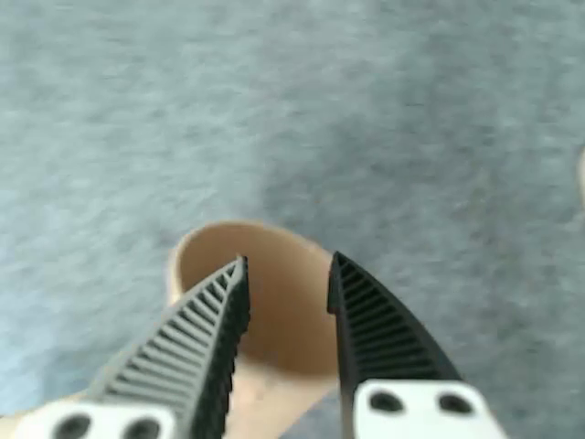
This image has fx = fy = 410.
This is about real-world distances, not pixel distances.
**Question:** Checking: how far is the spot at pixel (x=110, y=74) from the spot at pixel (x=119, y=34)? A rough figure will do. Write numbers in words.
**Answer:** two centimetres

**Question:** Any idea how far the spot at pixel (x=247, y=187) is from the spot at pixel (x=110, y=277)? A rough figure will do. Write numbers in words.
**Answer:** nine centimetres

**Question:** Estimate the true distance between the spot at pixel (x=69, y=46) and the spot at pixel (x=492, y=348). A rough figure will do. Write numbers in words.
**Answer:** twenty-seven centimetres

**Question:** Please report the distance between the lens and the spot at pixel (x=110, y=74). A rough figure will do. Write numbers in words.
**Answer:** twenty-three centimetres

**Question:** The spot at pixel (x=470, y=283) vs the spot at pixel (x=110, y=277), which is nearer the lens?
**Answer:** the spot at pixel (x=470, y=283)

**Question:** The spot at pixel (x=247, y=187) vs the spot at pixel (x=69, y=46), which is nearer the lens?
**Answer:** the spot at pixel (x=247, y=187)

